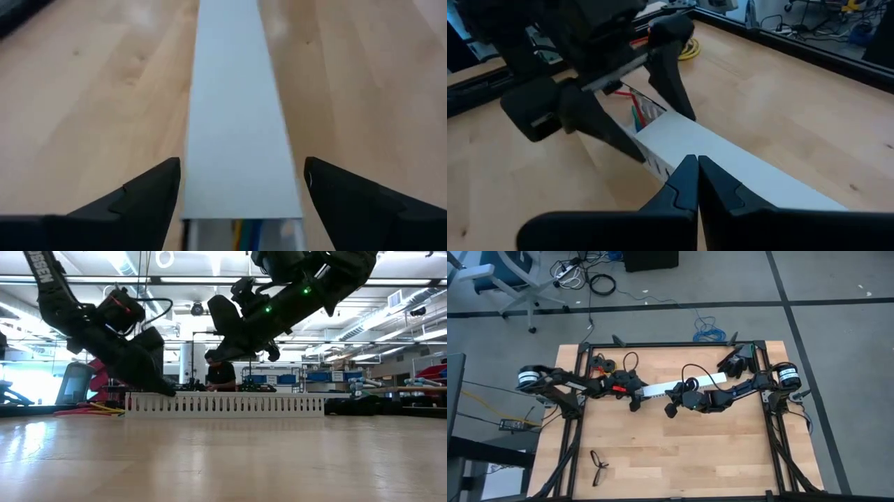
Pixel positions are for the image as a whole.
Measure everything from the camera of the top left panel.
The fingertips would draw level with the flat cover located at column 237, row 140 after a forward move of 0.5 cm.
